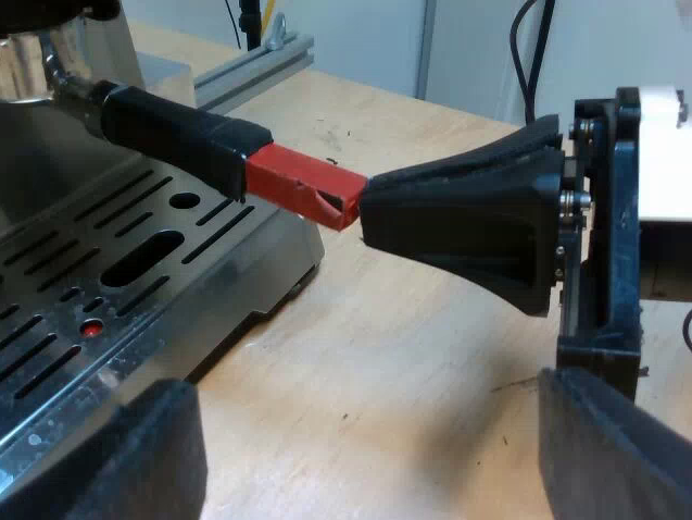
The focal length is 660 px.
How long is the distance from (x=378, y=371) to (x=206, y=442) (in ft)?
0.342

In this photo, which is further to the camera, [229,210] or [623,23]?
[623,23]

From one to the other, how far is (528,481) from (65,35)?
295mm

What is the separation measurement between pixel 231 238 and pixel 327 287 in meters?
0.084

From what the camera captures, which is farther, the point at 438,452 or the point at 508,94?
the point at 508,94

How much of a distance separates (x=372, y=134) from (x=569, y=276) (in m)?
0.444

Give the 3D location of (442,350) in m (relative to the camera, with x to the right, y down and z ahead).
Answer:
(0.059, 0.055, 0.397)

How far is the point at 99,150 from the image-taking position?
1.376ft

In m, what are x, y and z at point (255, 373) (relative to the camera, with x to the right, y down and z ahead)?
(-0.052, 0.065, 0.376)

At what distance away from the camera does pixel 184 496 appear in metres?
0.108

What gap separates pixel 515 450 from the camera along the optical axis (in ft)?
1.121

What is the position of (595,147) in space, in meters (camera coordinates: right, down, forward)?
(0.079, -0.036, 0.210)

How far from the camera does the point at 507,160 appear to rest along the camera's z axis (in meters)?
0.226

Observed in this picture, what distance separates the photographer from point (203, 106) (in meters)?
0.606

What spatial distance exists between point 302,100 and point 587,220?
19.66 inches

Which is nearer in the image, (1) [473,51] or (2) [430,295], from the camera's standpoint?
(2) [430,295]

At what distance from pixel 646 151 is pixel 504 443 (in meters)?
0.196

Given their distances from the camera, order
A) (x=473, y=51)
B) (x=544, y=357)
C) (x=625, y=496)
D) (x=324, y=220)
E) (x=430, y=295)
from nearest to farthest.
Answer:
1. (x=625, y=496)
2. (x=324, y=220)
3. (x=544, y=357)
4. (x=430, y=295)
5. (x=473, y=51)

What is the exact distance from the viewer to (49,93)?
287mm

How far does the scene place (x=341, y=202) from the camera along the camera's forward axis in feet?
0.796

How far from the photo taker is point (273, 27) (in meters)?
0.713

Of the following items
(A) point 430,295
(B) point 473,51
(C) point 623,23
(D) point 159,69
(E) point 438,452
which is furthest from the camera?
(B) point 473,51

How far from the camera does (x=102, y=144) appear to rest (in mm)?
419
